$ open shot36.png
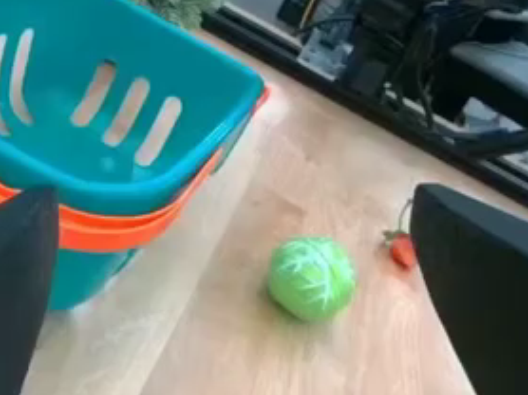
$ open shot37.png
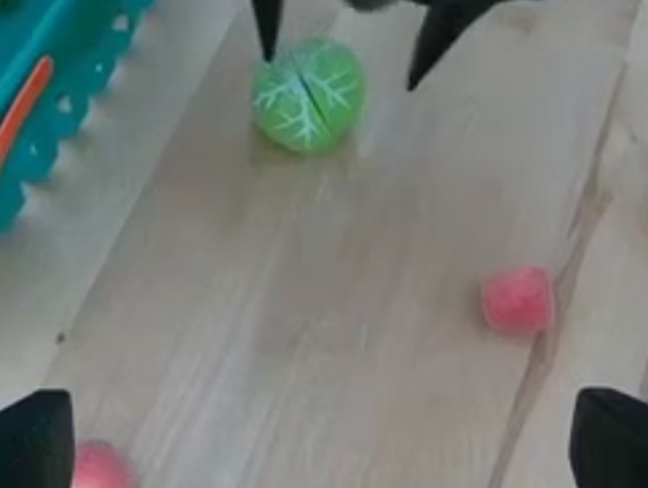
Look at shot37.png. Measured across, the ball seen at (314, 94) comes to 48 mm.
